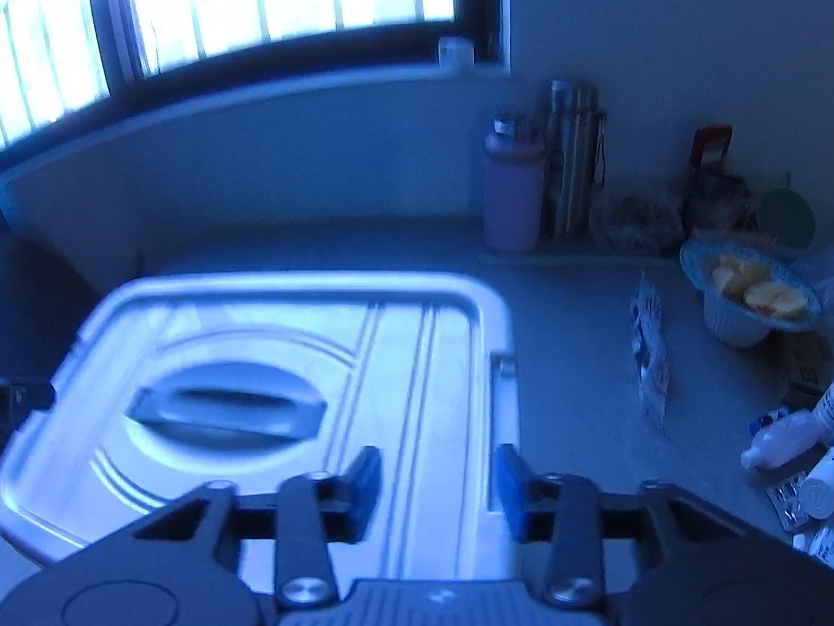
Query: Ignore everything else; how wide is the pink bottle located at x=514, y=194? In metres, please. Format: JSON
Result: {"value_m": 0.081}
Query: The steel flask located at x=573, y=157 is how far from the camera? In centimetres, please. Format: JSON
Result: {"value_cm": 56.7}
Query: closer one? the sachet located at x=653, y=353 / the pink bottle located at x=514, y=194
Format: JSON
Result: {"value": "sachet"}
